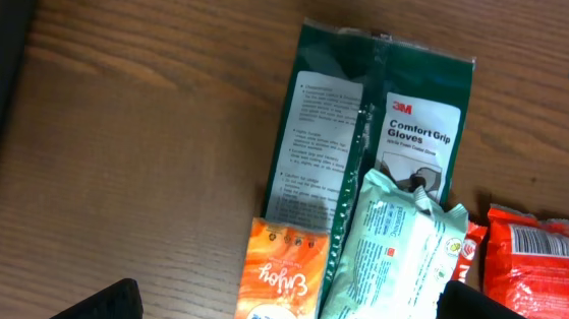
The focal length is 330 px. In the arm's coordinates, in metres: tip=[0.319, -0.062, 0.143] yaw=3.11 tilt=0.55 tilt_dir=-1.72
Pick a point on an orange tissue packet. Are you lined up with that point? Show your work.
Orange tissue packet: pixel (281, 281)
Where the gripper would land: (272, 253)
Error right in the image ~ 0.006 m
Error up in the image ~ -0.017 m
Image right, in the arm's axes = (cos(yaw), sin(yaw)) = (cos(3.11), sin(3.11)) = (-1.000, 0.032)
Image up, in the arm's axes = (-sin(yaw), cos(yaw)) = (-0.032, -1.000)
Move = error right * image right + error up * image up = 0.006 * (-1.000, 0.032) + (-0.017) * (-0.032, -1.000) = (-0.005, 0.017) m
New position = tip + move = (0.319, -0.062) + (-0.005, 0.017) = (0.314, -0.045) m
Length of the move = sqrt((-0.005)**2 + 0.017**2) = 0.018 m
Lined up (within 0.02 m)? 0.018 < 0.02, so yes
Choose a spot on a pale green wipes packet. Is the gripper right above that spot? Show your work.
Pale green wipes packet: pixel (405, 237)
Where the gripper would land: (272, 253)
Error right in the image ~ 0.085 m
Error up in the image ~ 0.011 m
Image right, in the arm's axes = (cos(yaw), sin(yaw)) = (cos(3.11), sin(3.11)) = (-1.000, 0.032)
Image up, in the arm's axes = (-sin(yaw), cos(yaw)) = (-0.032, -1.000)
Move = error right * image right + error up * image up = 0.085 * (-1.000, 0.032) + 0.011 * (-0.032, -1.000) = (-0.085, -0.008) m
New position = tip + move = (0.319, -0.062) + (-0.085, -0.008) = (0.234, -0.070) m
Length of the move = sqrt((-0.085)**2 + (-0.008)**2) = 0.085 m
Lined up (within 0.02 m)? 0.085 >= 0.02, so no
